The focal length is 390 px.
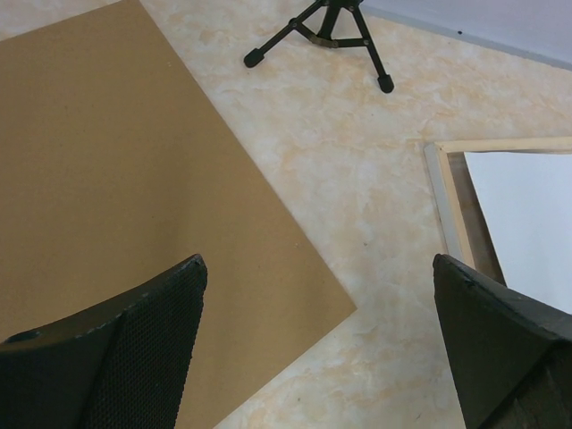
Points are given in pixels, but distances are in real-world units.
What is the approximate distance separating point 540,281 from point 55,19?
1.974ft

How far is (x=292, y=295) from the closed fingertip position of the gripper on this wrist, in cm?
23.4

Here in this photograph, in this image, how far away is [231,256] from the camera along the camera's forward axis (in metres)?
0.375

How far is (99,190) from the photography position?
1.210 feet

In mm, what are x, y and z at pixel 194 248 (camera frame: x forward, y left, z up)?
(371, 85, -31)

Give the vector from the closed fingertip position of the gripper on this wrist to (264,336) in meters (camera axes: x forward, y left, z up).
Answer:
(0.212, 0.033, -0.093)

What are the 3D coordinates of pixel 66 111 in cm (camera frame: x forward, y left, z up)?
(38.2, 20.7, 9.8)

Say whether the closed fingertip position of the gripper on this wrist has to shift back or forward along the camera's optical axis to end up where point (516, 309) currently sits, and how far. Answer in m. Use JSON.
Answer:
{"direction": "back", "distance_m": 0.061}

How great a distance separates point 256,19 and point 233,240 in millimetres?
266

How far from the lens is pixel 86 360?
0.242 ft

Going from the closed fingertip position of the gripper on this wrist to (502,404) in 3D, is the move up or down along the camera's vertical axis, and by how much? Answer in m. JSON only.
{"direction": "down", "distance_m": 0.027}

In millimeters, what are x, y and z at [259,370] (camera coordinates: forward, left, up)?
(352, 23, -141)

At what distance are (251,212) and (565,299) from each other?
38.5cm

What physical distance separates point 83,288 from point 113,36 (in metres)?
0.256

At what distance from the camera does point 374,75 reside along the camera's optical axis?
0.466 meters

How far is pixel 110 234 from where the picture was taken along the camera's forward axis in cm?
36.1

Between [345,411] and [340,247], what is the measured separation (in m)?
0.156

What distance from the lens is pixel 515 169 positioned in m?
0.465

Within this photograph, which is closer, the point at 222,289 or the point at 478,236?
the point at 222,289

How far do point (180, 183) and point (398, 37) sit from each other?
1.102 ft

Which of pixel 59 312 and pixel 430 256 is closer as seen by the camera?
pixel 59 312

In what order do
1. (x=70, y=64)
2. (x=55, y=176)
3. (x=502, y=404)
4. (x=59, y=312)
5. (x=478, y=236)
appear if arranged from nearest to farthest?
(x=502, y=404) → (x=59, y=312) → (x=55, y=176) → (x=70, y=64) → (x=478, y=236)

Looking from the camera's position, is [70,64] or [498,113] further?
[498,113]

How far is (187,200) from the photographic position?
15.02 inches

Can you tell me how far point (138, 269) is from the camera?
1.170ft

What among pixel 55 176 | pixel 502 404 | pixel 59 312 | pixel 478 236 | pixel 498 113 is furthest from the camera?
pixel 498 113

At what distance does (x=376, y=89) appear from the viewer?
1.511 ft
